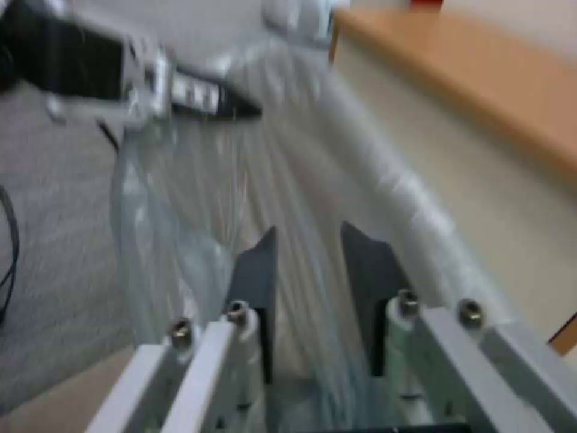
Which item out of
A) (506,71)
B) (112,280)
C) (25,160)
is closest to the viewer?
(506,71)

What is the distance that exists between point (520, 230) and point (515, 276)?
4.2 centimetres

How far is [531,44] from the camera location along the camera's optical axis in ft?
1.706

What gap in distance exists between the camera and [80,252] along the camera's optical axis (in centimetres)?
63.3

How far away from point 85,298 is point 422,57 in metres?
0.666

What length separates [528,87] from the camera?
1.212ft

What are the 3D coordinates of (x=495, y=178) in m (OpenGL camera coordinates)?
(0.220, 0.030, -0.310)

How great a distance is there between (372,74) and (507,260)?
0.785 ft

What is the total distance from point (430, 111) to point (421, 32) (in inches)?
5.89

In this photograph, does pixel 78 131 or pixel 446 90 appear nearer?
pixel 446 90

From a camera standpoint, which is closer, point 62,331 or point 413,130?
point 413,130

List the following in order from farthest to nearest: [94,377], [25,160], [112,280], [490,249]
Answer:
[25,160]
[112,280]
[94,377]
[490,249]

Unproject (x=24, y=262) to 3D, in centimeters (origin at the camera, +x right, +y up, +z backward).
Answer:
(-54.2, -7.2, -58.7)

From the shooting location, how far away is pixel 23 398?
0.449m

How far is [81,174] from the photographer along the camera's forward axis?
2.551 feet

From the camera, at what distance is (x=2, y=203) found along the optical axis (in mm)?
664

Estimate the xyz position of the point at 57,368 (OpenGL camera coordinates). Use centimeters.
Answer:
(-39.0, -19.2, -48.2)

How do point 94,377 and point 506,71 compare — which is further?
point 94,377

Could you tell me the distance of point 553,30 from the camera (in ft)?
1.626

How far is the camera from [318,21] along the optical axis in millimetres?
1588

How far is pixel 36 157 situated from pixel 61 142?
0.071 meters

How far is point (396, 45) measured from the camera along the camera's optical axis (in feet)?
1.249

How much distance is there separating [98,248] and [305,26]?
1.386 m
